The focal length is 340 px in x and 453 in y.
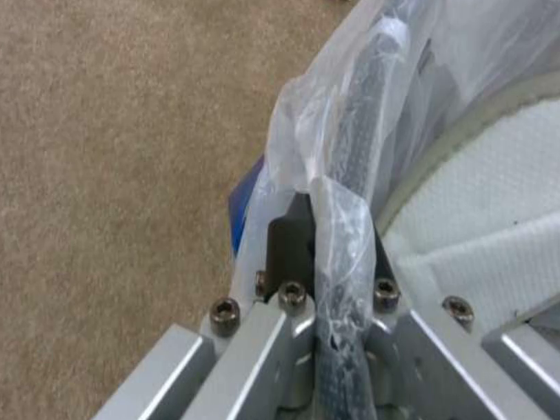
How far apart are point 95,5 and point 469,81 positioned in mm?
429

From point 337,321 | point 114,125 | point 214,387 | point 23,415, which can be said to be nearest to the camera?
point 214,387

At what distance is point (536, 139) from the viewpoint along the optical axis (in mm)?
170

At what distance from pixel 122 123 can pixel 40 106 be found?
0.084m

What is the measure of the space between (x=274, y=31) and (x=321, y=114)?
0.396m

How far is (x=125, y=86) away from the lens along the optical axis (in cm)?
39.6

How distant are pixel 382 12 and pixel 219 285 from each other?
0.972ft

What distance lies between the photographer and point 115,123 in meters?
0.381

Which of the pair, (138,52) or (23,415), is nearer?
(23,415)

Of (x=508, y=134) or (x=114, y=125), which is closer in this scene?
(x=508, y=134)

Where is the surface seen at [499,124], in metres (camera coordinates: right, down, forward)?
(0.116, -0.034, 0.173)

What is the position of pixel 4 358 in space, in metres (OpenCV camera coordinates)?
(-0.249, 0.101, 0.299)

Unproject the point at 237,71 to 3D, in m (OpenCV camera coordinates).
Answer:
(-0.056, -0.138, 0.446)

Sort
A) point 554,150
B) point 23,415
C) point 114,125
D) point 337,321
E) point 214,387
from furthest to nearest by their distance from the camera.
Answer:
1. point 114,125
2. point 23,415
3. point 554,150
4. point 337,321
5. point 214,387

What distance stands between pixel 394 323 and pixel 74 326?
0.329m

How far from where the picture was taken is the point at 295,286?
98 mm

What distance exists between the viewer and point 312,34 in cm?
50.5

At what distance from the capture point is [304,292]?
0.315 ft

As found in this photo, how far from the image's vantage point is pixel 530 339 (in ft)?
0.255

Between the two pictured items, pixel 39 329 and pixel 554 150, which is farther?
pixel 39 329

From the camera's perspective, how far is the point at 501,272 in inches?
7.05

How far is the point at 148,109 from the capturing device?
39.7cm

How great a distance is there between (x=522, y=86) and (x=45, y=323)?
39.7cm
